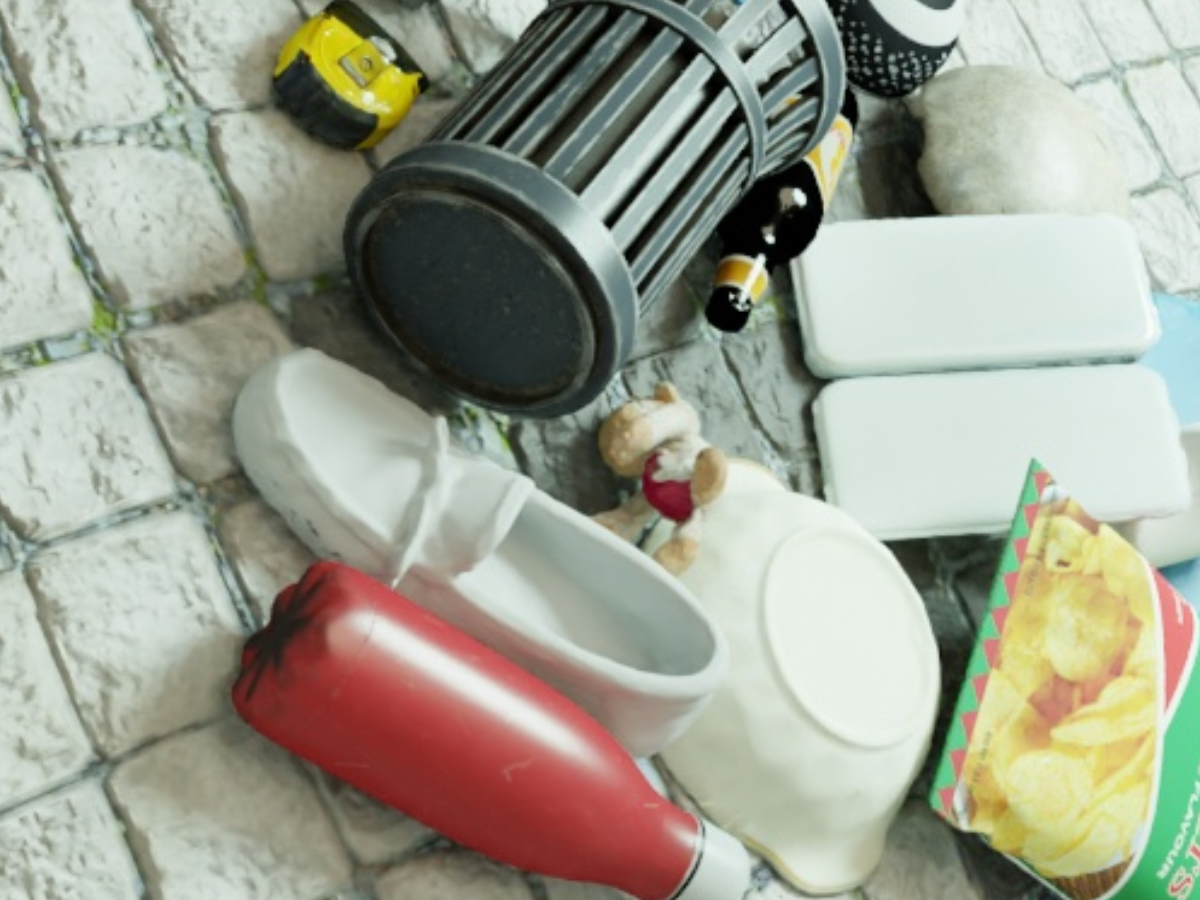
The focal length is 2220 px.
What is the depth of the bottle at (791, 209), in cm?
119.8
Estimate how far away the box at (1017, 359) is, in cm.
121.3
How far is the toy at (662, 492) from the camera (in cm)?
105.1
